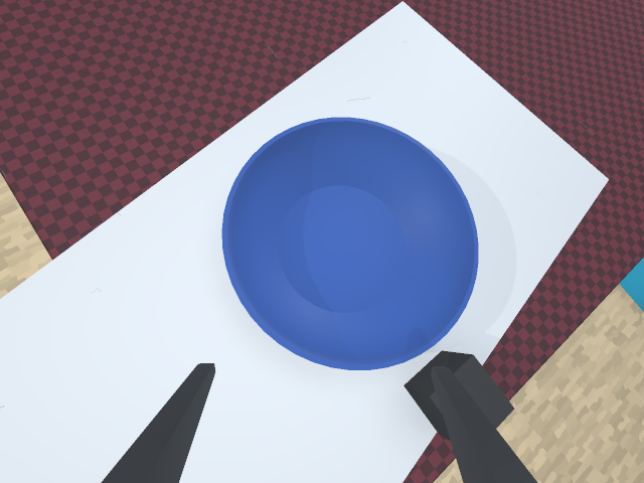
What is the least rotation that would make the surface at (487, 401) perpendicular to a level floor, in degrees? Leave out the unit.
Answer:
90
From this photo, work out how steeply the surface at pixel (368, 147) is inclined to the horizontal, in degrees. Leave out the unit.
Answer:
55
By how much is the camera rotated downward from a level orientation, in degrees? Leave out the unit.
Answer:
72
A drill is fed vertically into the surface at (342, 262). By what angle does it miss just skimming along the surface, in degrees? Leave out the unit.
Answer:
90
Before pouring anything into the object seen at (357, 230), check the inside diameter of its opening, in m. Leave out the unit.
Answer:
0.155
